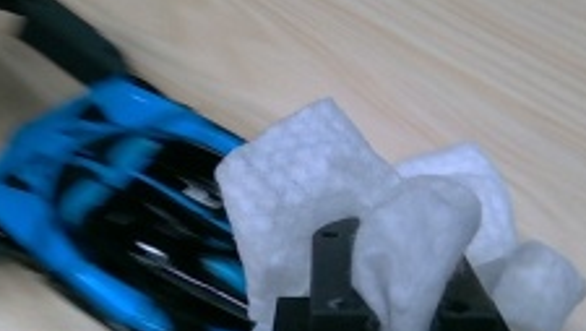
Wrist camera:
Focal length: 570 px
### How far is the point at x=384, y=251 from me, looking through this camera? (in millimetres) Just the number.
78

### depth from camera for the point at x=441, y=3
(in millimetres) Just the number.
228

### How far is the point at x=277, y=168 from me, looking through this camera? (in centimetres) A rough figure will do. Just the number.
9

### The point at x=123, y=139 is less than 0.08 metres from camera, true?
No.

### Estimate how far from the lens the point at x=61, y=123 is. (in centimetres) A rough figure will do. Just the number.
18

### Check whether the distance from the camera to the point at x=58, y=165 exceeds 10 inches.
No.

